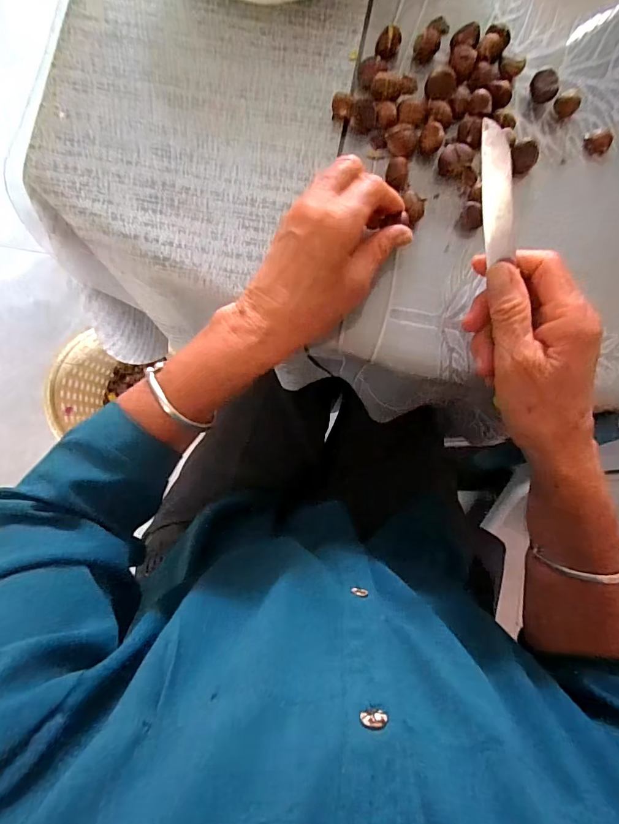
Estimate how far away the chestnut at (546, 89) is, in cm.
33.6
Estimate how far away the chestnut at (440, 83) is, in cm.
33.1
